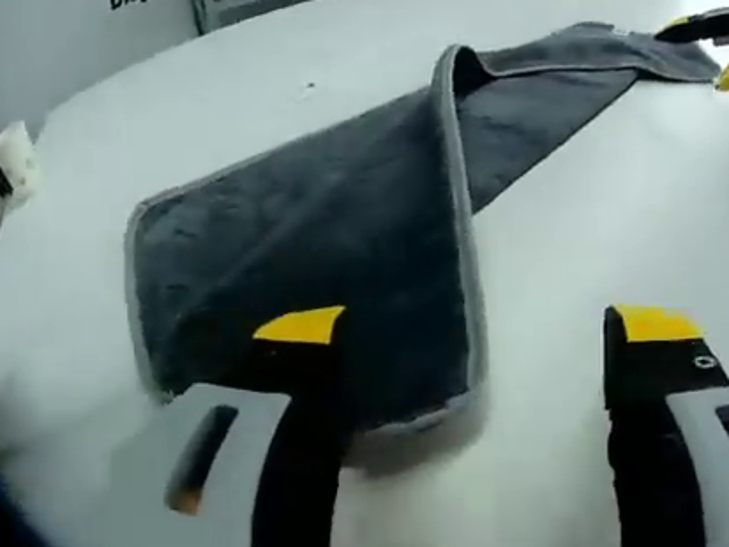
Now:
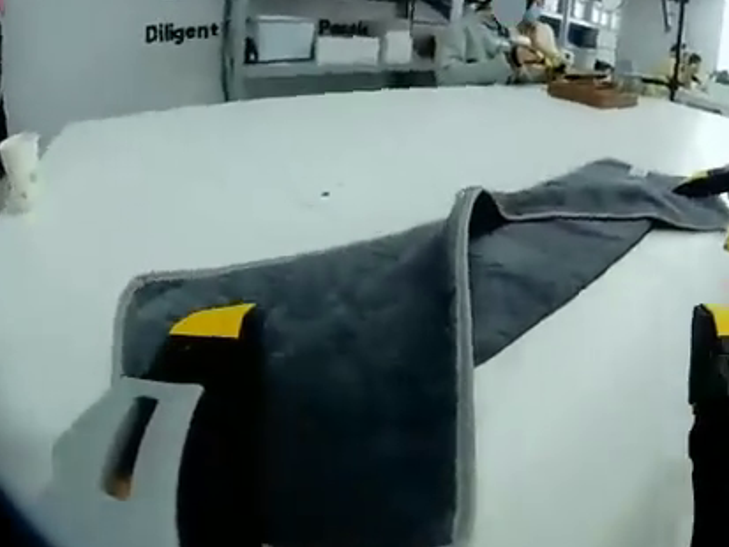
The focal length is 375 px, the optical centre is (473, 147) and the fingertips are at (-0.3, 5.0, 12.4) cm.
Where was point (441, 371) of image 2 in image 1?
[438, 217]
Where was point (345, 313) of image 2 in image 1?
[339, 180]
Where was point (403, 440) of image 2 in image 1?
[409, 293]
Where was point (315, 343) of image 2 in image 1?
[312, 214]
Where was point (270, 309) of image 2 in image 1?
[267, 197]
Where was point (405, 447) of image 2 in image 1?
[412, 300]
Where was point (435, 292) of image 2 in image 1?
[425, 144]
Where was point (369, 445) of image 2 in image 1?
[379, 306]
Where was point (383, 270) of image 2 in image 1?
[373, 137]
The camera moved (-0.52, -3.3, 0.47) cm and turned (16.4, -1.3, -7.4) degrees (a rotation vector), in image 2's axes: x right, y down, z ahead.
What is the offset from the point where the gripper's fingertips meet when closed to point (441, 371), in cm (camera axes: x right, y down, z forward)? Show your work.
Match in image 1: (438, 217)
Lens distortion: too large to triangulate
Depth by eye ≈ 19.0 cm
Right of the camera ≈ -1.9 cm
Down from the camera ≈ 13.1 cm
Offset = (right, down, depth) - fingertips = (-1.9, 13.1, 19.0) - (-0.3, 5.0, 12.4) = (-1.6, 8.1, 6.6) cm
If I closed now, would that point be between the fingertips? no
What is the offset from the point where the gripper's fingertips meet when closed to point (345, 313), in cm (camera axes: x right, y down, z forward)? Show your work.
Match in image 1: (339, 180)
Lens distortion: too large to triangulate
Depth by eye ≈ 22.2 cm
Right of the camera ≈ -8.6 cm
Down from the camera ≈ 11.1 cm
Offset = (right, down, depth) - fingertips = (-8.6, 11.1, 22.2) - (-0.3, 5.0, 12.4) = (-8.3, 6.1, 9.8) cm
If I closed now, would that point be between the fingertips? no
